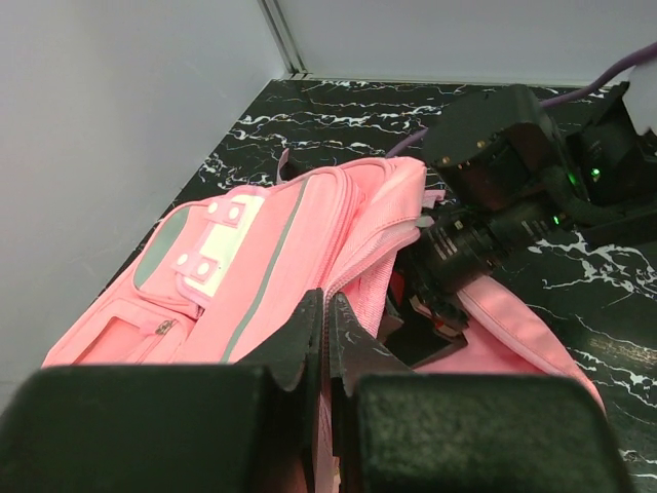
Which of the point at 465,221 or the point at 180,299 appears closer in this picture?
the point at 465,221

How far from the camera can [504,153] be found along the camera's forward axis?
0.232m

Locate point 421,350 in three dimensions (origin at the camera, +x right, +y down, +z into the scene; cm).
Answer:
(7.6, 8.4, 33.5)

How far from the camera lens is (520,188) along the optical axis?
0.255m

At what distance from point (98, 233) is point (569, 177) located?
1.994 feet

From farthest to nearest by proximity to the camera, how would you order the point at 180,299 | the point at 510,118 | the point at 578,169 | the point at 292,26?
the point at 292,26 > the point at 180,299 > the point at 578,169 > the point at 510,118

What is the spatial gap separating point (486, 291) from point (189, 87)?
0.583m

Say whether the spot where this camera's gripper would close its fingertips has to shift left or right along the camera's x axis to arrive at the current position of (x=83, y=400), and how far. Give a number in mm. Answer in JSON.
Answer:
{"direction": "left", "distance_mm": 18}

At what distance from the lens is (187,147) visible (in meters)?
0.690

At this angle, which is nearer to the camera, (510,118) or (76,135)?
(510,118)

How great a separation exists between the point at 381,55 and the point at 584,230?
592mm

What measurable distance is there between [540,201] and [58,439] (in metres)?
0.286

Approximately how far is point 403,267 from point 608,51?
49.4 cm

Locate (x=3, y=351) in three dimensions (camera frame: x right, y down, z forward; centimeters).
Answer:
(-43.5, 13.5, 52.7)

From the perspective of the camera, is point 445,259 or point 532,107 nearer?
point 532,107

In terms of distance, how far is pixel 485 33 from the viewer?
1.979ft

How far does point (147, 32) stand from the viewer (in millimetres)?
581

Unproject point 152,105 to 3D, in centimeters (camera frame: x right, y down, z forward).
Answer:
(-27.6, -22.5, 61.6)

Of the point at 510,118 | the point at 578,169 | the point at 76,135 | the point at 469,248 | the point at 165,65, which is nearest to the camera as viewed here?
the point at 510,118

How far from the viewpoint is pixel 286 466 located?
0.057 meters

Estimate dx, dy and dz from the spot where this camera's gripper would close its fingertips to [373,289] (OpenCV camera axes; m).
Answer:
(0.019, -0.004, 0.011)

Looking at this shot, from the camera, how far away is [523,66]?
2.004ft

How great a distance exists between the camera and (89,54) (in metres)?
0.524

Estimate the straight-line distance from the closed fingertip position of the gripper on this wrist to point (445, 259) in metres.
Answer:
0.169

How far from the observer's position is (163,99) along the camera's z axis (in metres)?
0.630

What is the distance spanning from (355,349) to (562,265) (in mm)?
394

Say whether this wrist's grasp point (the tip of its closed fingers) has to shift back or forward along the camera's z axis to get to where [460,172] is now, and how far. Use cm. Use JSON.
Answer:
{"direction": "forward", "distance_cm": 9.4}
